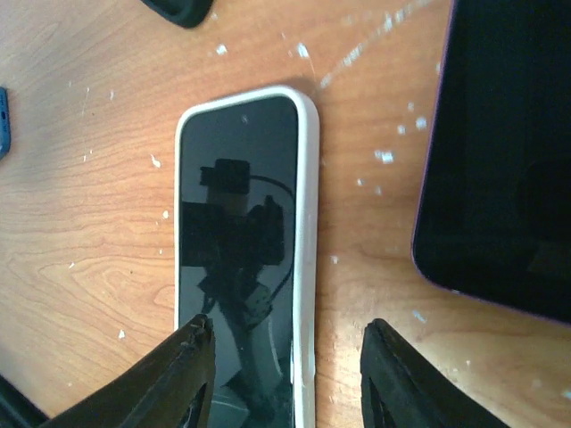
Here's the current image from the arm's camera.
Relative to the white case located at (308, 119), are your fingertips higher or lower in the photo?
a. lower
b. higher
a.
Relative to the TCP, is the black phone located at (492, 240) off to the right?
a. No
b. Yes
b.
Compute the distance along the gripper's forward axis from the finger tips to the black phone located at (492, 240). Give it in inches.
0.4 in
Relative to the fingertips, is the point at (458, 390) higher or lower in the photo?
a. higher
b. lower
b.
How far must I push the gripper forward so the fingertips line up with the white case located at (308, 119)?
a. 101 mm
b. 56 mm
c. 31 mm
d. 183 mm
b.
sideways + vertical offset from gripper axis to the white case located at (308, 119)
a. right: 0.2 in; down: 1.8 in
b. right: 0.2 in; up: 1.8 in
b.
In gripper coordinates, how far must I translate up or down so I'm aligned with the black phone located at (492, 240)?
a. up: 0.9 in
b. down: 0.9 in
a.
